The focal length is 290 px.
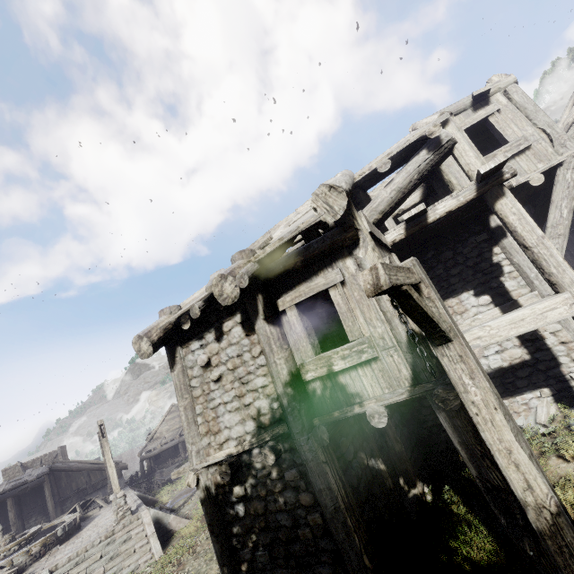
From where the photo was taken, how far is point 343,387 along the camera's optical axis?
470cm

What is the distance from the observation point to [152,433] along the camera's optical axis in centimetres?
3509

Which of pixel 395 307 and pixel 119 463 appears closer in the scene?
pixel 395 307

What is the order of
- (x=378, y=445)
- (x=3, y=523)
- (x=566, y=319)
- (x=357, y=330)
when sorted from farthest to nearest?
1. (x=3, y=523)
2. (x=378, y=445)
3. (x=566, y=319)
4. (x=357, y=330)

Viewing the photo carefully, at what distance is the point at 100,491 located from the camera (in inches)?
1047

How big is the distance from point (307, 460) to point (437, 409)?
2.18m

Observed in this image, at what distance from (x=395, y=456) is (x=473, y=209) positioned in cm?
628

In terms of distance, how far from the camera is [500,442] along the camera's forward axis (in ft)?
8.73

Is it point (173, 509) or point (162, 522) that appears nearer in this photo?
point (162, 522)

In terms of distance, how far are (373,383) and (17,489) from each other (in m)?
33.6

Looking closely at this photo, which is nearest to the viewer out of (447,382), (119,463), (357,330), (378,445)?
(447,382)

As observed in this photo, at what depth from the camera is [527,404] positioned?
7.15 metres

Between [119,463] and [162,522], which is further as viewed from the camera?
[119,463]

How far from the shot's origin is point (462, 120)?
8180 millimetres

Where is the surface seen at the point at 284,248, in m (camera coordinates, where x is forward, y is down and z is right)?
(7.31, -0.97, -0.06)

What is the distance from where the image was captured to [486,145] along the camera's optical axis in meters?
10.7

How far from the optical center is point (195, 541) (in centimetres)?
1172

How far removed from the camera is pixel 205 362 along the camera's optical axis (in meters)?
5.97

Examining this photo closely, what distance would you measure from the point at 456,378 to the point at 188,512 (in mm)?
18671

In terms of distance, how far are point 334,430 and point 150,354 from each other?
3942 millimetres

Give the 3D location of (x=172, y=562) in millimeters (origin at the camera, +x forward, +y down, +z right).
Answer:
(10984, 10555, -4377)

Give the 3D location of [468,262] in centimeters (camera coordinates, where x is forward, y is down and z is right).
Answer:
(789, -68, 500)

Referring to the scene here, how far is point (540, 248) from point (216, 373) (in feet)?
22.0
